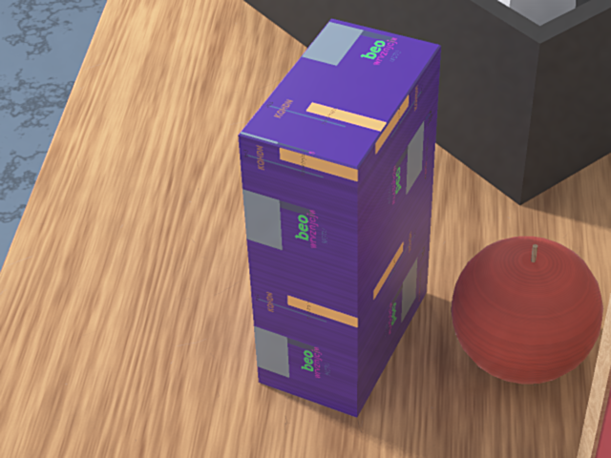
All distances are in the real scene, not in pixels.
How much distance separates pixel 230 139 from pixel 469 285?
243mm

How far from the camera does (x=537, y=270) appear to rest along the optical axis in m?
0.620

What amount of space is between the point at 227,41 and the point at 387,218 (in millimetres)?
346

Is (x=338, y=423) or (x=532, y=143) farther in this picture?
(x=532, y=143)

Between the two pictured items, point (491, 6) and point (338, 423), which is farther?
point (491, 6)

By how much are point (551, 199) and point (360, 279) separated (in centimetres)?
22.8

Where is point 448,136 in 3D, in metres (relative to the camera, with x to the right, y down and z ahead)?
(0.091, -0.059, 0.792)

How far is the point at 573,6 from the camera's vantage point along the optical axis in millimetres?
770

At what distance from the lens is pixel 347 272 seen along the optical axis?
57.4 centimetres

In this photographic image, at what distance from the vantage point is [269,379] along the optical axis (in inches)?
25.90

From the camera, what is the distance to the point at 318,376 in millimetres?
637

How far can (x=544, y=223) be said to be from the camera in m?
0.749

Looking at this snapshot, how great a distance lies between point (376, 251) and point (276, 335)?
0.250 feet

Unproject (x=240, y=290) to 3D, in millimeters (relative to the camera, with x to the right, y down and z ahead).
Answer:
(-38, 35, 716)

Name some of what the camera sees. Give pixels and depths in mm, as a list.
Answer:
- box (340, 211): 550 mm

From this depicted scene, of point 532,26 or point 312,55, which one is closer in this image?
point 312,55

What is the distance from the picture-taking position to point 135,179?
0.789m

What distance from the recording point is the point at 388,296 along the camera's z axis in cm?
63.3
